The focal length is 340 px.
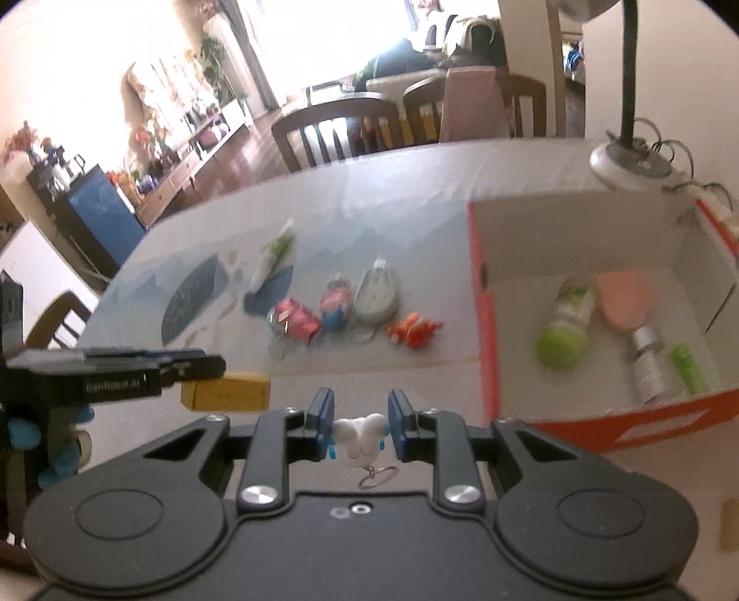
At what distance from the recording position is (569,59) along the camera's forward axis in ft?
7.233

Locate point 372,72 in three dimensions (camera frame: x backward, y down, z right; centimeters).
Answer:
(-176.4, -152.5, 5.1)

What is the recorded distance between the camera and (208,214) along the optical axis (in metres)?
0.690

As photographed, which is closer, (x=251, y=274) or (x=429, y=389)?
(x=429, y=389)

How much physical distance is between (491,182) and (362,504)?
0.528 m

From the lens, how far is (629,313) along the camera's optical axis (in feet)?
0.857

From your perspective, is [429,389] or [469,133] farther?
[469,133]

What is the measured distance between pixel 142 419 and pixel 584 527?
0.488 metres

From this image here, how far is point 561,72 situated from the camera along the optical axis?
1.417 meters

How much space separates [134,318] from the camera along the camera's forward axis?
53.5 cm

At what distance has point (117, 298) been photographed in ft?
1.997

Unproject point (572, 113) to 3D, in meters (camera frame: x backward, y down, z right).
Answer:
(-2.096, -1.673, 1.725)

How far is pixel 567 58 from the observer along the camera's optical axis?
2.208m

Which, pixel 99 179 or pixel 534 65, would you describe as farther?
pixel 99 179

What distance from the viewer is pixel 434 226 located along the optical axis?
44.8 cm

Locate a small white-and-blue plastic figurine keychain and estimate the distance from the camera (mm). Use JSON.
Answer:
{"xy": [357, 434], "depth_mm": 119}

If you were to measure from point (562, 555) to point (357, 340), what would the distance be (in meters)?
0.333

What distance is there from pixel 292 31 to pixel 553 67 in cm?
366.2
